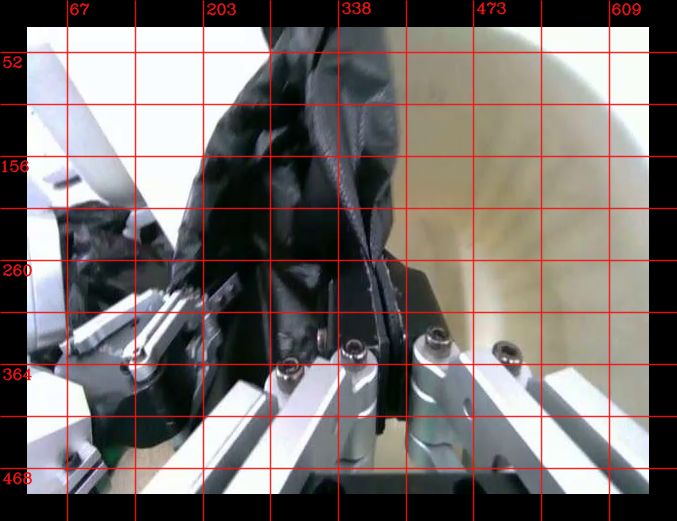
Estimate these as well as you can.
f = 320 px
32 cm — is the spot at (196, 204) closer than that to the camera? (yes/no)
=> yes
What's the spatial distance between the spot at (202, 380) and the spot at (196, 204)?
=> 7.5 cm
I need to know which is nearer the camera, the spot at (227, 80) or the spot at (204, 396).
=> the spot at (204, 396)
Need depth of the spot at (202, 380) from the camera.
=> 15.9 cm
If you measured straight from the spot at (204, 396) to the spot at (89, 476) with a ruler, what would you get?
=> 4.9 cm
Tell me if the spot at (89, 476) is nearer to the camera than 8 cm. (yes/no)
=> no
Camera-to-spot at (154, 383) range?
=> 13.0 cm
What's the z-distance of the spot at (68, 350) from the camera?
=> 13.4 cm
